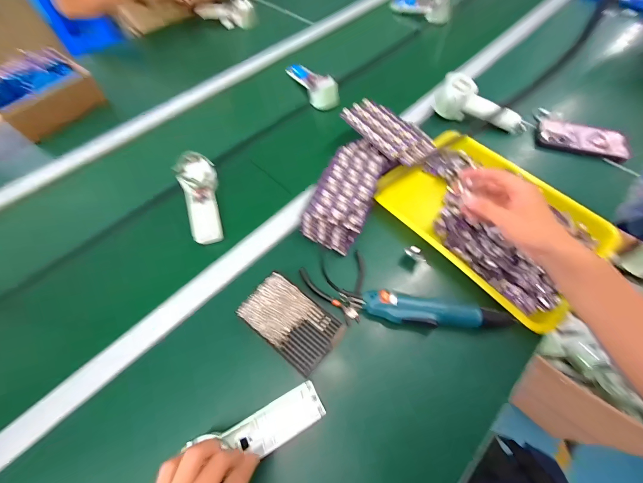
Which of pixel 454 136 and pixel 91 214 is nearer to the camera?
pixel 454 136

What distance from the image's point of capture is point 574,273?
0.33 m

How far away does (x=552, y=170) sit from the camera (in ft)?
2.00

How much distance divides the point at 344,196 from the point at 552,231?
27.1cm

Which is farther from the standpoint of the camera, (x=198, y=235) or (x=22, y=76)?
(x=22, y=76)

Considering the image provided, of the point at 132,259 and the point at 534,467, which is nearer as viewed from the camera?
the point at 534,467

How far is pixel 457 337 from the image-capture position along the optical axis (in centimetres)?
43.9

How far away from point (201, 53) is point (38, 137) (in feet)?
1.85

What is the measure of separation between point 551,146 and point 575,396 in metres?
0.58

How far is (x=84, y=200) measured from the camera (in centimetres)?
64.1

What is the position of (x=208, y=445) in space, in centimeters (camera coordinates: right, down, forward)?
(-11.3, 20.3, 26.9)

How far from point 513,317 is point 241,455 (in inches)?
15.17

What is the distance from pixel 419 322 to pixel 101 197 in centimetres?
78.8

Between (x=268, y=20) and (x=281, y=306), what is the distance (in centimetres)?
95.6

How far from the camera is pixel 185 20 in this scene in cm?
87.5

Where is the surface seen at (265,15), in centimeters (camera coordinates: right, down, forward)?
(-18.1, -73.0, 87.4)

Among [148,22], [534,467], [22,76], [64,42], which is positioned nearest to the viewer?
[534,467]

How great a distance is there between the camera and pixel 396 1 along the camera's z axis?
85.2cm

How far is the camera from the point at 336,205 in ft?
1.38

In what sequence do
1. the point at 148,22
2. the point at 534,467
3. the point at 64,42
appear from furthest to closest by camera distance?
the point at 64,42 > the point at 148,22 > the point at 534,467

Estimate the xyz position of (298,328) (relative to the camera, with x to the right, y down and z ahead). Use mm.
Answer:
(-34, 125, 389)

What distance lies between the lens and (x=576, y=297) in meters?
0.34

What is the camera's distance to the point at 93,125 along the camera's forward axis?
28.77 inches
